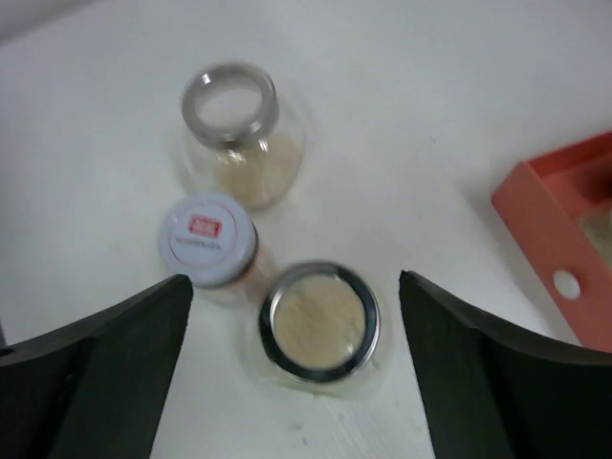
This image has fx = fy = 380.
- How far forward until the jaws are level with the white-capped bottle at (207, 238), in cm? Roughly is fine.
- 7 centimetres.
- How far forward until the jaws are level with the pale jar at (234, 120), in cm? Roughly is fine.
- 15 centimetres.
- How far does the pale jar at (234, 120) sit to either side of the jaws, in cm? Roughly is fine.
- 5 centimetres to the left.
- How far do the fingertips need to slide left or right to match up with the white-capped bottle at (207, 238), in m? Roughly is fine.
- 0.06 metres to the left.
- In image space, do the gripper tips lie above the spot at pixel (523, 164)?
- No.
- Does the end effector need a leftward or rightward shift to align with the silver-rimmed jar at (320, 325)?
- Right.
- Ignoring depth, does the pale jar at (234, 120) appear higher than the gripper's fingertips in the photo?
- Yes.
